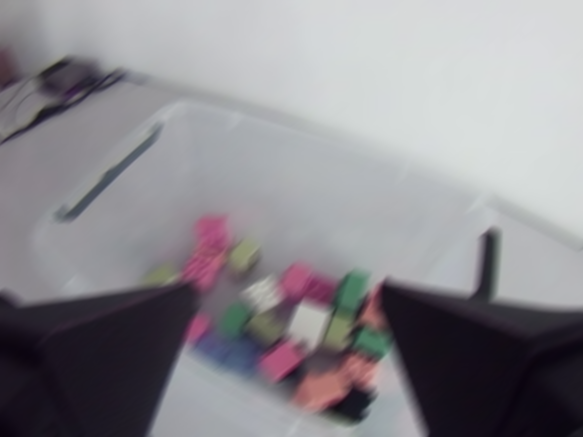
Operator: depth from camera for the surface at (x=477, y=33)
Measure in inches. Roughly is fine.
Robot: 12 inches
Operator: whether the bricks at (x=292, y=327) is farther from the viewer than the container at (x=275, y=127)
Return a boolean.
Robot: true
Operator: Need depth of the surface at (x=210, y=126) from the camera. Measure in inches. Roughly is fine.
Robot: 10 inches
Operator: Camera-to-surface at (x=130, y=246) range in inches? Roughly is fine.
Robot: 11 inches
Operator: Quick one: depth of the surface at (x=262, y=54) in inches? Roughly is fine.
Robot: 19 inches
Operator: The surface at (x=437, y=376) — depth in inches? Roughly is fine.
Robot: 3 inches
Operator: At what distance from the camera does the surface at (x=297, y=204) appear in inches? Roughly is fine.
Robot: 11 inches
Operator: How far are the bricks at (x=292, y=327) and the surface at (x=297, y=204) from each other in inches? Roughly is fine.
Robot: 4 inches
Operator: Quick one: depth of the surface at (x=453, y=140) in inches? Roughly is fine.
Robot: 17 inches
